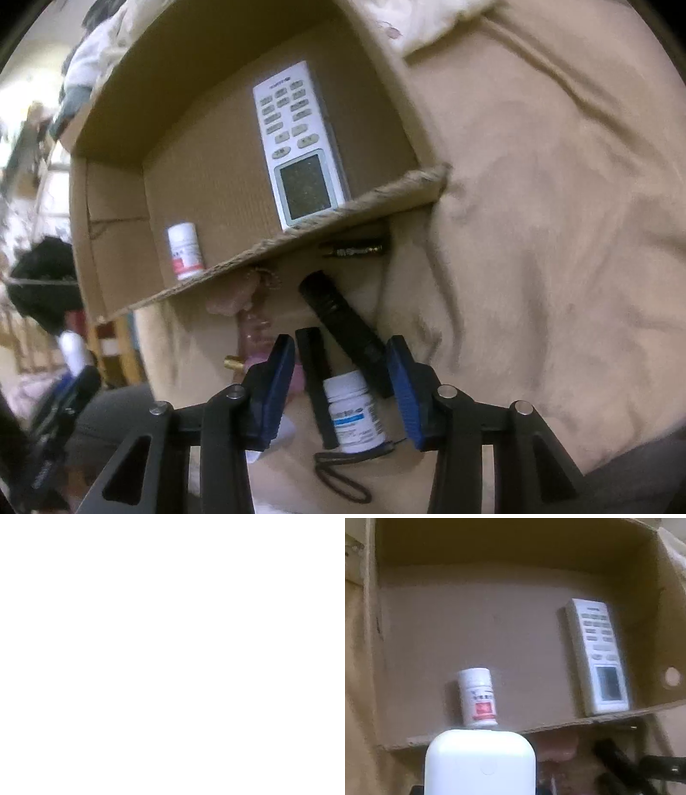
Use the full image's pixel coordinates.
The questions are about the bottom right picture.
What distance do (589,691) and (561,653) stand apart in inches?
1.90

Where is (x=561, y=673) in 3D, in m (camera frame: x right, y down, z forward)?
(0.046, 0.015, 0.294)

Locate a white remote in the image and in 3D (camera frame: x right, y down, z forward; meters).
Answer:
[599, 659], at (0.085, 0.000, 0.295)

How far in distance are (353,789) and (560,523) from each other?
0.294 meters

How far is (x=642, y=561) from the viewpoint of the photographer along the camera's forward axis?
313mm

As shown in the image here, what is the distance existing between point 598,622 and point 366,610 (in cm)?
23.6

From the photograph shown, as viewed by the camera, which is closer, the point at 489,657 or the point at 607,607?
the point at 489,657

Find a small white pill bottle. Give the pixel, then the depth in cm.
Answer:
[478, 698], 23.1 cm

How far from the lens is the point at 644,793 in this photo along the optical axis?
24.8 centimetres

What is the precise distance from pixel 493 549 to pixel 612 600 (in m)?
0.163

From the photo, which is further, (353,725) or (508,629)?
(508,629)

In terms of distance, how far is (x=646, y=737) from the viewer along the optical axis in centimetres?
29.0

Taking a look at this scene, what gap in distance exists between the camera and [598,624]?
310mm

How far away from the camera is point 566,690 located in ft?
0.941

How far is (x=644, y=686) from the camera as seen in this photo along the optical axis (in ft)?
1.049

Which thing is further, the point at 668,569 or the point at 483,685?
the point at 668,569

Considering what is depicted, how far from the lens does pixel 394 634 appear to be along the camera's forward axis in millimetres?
250

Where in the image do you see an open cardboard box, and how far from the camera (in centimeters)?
(683, 618), 27.1 centimeters

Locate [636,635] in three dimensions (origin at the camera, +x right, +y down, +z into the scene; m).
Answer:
(0.144, -0.029, 0.336)

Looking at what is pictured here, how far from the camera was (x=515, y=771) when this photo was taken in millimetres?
100
